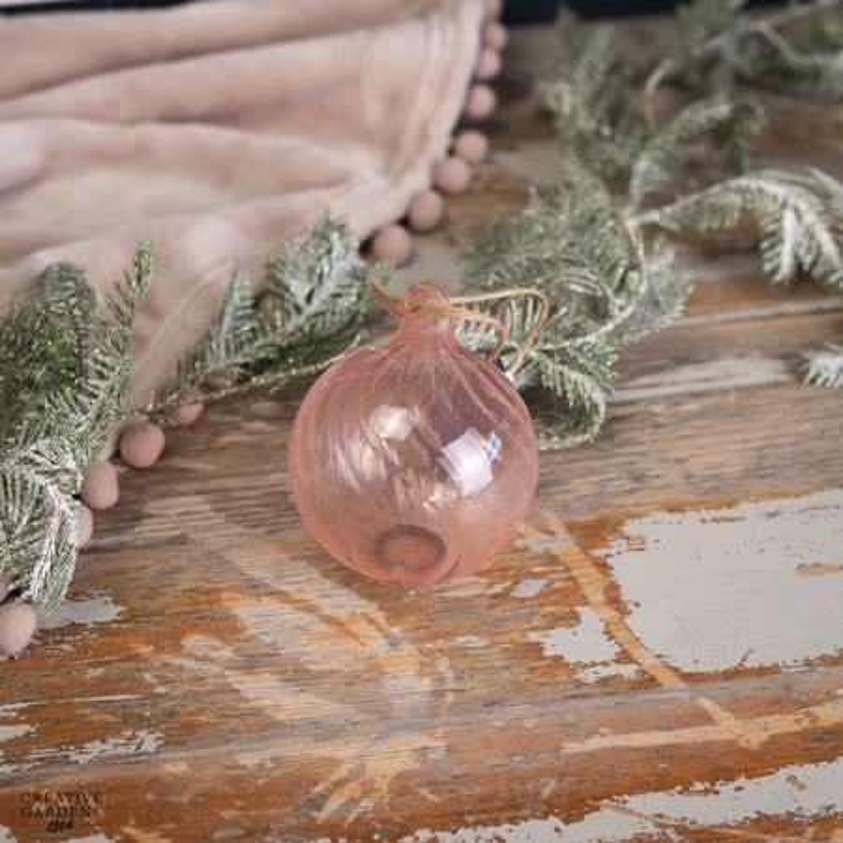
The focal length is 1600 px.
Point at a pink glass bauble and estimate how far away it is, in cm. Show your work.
Location: (413, 456)
Edges: (398, 579), (431, 287)
Size in pixels = sqrt((431 - 398)^2 + (579 - 287)^2) = 294 px
Real size: about 9.1 cm
Distance = focal length * real size / size in pixels = 1600 * 9.1 / 294 = 49.5 cm
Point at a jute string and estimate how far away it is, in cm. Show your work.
Location: (471, 315)
Edges: (371, 293), (540, 328)
Size in pixels = sqrt((540 - 371)^2 + (328 - 293)^2) = 173 px
Real size: about 5.5 cm
Distance = focal length * real size / size in pixels = 1600 * 5.5 / 173 = 50.9 cm
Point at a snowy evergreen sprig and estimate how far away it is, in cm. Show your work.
Location: (280, 321)
Edges: (154, 416), (358, 257)
Size in pixels = sqrt((358 - 154)^2 + (416 - 257)^2) = 259 px
Real size: about 9.9 cm
Distance = focal length * real size / size in pixels = 1600 * 9.9 / 259 = 61.2 cm
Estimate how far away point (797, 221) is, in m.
0.665
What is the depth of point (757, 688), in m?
0.499
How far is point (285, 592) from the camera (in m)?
0.532
